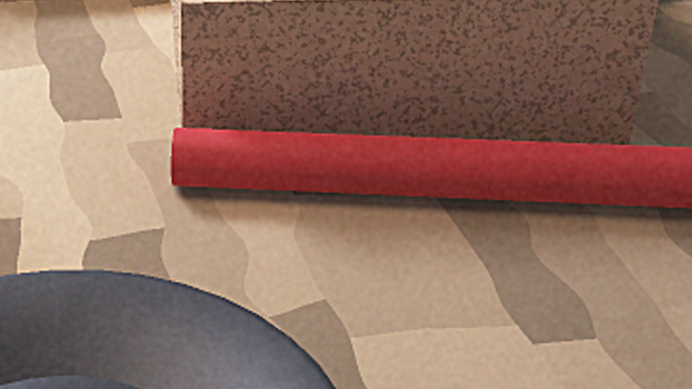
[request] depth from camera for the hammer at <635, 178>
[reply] 51.0 centimetres
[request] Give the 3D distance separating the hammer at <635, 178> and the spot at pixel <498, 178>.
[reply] 5.3 centimetres
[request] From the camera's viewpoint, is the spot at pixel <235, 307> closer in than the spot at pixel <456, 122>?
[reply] Yes
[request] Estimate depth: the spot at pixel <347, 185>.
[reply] 50.9 centimetres
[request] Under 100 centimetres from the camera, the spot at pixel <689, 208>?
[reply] Yes
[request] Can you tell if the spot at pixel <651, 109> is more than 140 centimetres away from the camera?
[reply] No
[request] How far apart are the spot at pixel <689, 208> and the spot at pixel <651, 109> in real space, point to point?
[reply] 8.7 centimetres
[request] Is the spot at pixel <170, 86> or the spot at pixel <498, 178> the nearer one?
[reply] The spot at pixel <498, 178>
